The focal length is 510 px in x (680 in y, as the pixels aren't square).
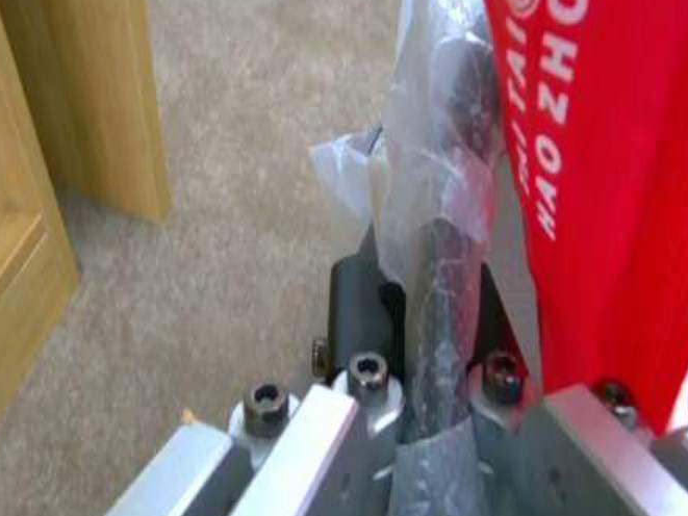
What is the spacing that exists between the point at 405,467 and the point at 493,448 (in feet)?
0.059

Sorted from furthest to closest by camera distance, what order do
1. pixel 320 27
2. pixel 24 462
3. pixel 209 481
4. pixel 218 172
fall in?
1. pixel 320 27
2. pixel 218 172
3. pixel 24 462
4. pixel 209 481

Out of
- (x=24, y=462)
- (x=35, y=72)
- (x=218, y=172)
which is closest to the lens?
(x=24, y=462)

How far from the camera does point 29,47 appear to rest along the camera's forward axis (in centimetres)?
46.4

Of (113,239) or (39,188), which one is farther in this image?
(113,239)

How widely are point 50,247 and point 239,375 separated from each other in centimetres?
18.8

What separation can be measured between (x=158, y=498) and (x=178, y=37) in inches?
27.89

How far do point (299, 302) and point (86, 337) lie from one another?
7.96 inches

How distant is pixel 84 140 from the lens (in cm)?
51.5

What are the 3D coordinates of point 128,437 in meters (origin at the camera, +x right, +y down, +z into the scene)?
(-0.185, 0.116, 0.437)

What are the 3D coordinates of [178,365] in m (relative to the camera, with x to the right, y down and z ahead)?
(-0.154, 0.076, 0.476)

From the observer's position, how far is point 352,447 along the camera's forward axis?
8.4cm

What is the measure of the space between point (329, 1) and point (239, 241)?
1.267ft

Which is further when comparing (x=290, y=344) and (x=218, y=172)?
(x=218, y=172)

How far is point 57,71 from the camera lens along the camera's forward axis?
0.470 m

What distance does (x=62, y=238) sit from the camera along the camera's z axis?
46.6cm

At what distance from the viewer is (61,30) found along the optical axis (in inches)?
17.39

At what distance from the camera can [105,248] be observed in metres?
0.529

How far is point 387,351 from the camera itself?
0.106m

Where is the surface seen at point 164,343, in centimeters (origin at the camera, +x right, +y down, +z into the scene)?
(-17.0, 6.2, 48.5)

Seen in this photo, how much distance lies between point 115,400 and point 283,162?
0.277 m

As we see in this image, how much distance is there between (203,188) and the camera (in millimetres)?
582

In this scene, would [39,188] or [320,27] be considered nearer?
[39,188]
